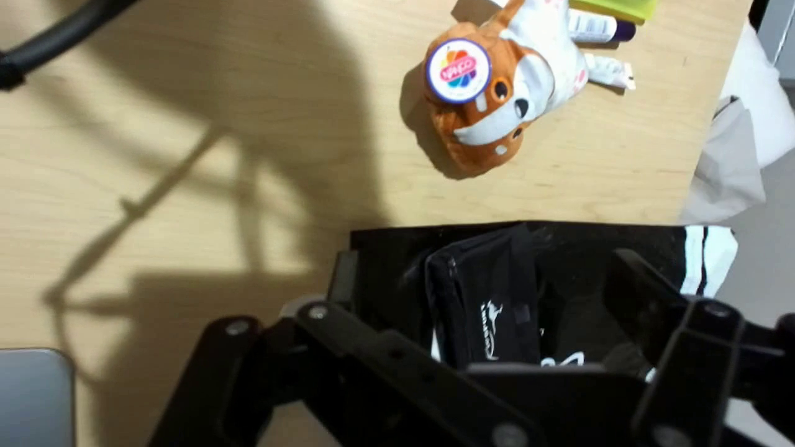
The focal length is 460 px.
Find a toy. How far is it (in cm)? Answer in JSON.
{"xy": [540, 74], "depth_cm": 29.3}
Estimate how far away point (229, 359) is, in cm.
9.7
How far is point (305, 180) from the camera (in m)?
0.33
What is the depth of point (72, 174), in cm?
27.6
